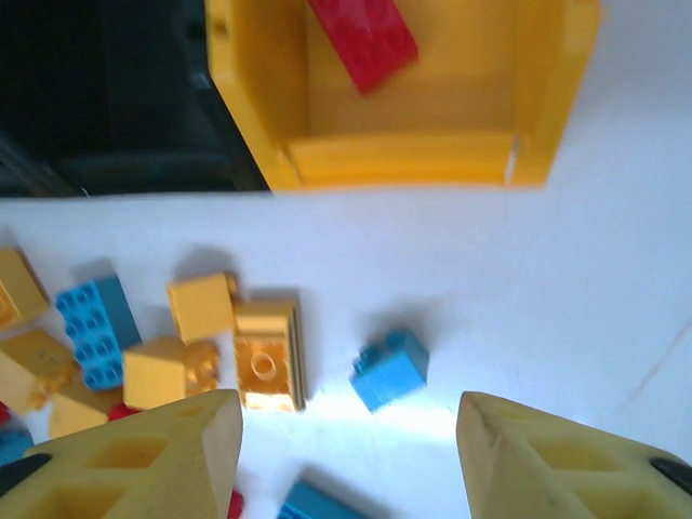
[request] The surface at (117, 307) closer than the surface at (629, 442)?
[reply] no
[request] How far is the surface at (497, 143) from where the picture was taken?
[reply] approximately 16.3 cm
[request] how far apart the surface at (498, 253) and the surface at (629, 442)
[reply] approximately 14.7 cm
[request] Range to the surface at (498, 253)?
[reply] approximately 21.0 cm
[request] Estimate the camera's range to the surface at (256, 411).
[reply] approximately 25.6 cm
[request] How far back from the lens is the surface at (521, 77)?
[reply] approximately 17.7 cm
